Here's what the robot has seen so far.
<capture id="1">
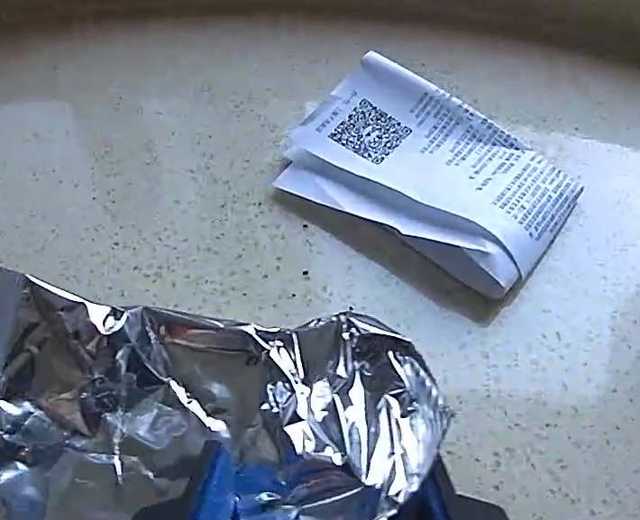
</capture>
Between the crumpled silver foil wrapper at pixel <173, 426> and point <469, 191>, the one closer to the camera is the crumpled silver foil wrapper at pixel <173, 426>.
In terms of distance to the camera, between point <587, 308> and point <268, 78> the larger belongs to point <268, 78>.
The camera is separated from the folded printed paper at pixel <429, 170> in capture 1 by 172 millimeters.
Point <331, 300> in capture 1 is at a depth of 158 millimeters.
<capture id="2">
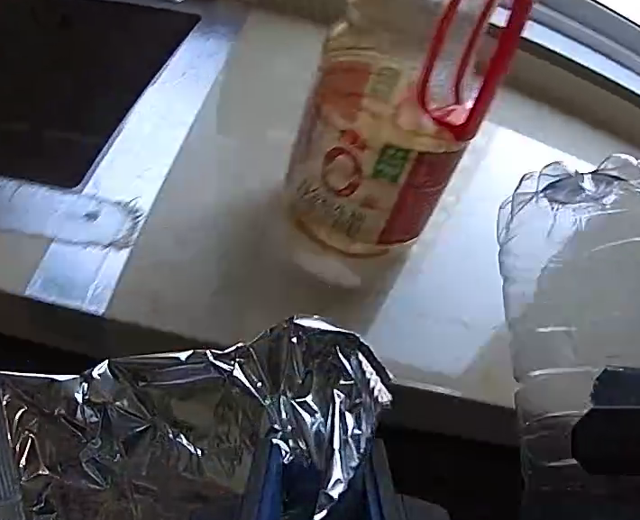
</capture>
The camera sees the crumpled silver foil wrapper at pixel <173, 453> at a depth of 125 millimeters.
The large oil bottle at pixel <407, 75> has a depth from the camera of 267 millimeters.
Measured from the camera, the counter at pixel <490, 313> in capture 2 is 345 millimeters away.
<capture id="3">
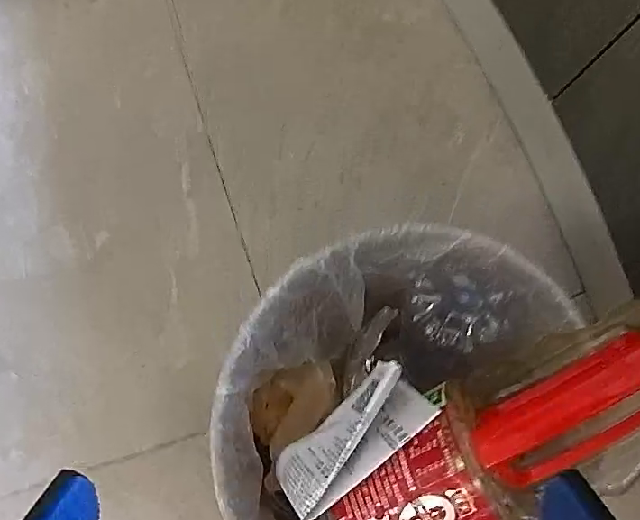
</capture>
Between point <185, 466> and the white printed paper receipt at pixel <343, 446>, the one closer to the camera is the white printed paper receipt at pixel <343, 446>.
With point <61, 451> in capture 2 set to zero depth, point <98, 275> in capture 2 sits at 160 millimeters.
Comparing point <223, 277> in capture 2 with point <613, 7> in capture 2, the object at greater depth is point <613, 7> in capture 2.
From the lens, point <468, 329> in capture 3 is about 306 millimeters away.
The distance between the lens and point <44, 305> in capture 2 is 268 millimeters.
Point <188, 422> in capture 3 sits 400 millimeters from the camera.
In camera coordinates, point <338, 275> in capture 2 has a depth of 332 millimeters.
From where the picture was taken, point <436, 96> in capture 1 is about 190 millimeters away.
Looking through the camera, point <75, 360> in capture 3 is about 396 millimeters away.
